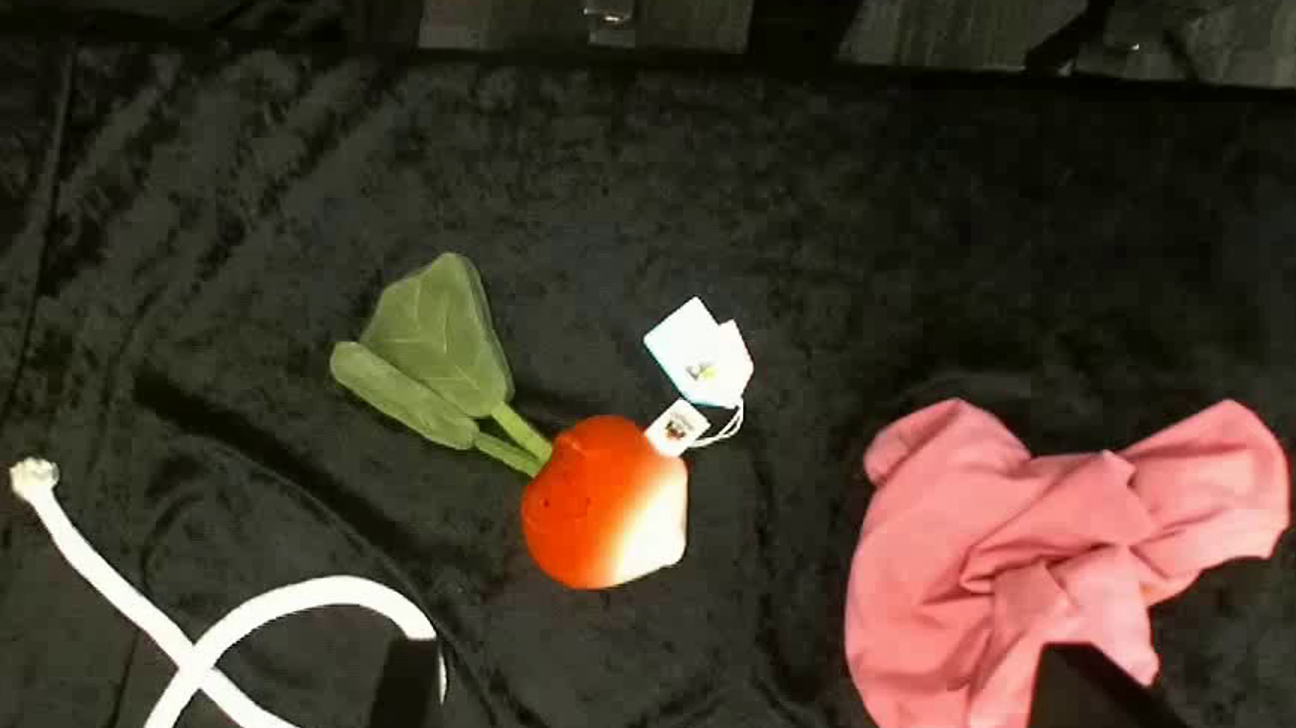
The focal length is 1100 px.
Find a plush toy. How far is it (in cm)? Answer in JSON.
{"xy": [424, 366], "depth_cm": 52.3}
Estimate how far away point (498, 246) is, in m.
0.544
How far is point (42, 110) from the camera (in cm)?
56.5
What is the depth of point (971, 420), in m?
0.503
